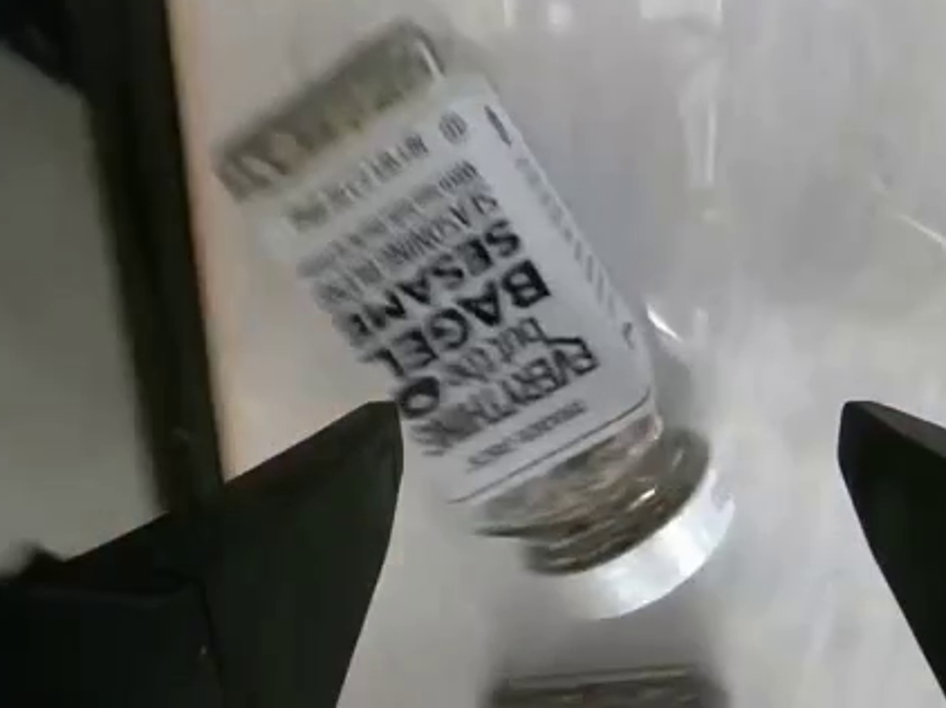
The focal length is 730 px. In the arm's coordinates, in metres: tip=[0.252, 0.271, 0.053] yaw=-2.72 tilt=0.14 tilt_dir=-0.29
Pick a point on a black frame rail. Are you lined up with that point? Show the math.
Black frame rail: pixel (124, 238)
Spot straight below the gripper: (631, 378)
Error right in the picture ≈ -0.119 m
Error up in the picture ≈ 0.017 m
Picture right, in the arm's axes = (cos(yaw), sin(yaw)) = (cos(-2.72), sin(-2.72)) = (-0.912, -0.409)
Picture up, in the arm's axes = (-sin(yaw), cos(yaw)) = (0.409, -0.912)
Move = error right × picture right + error up × picture up = -0.119 × (-0.912, -0.409) + 0.017 × (0.409, -0.912) = (0.115, 0.033) m
New position = tip + move = (0.252, 0.271) + (0.115, 0.033) = (0.367, 0.304) m
Length of the move = √(0.115² + 0.033²) = 0.120 m
Lined up (within 0.02 m)? 0.120 ≥ 0.02, so no
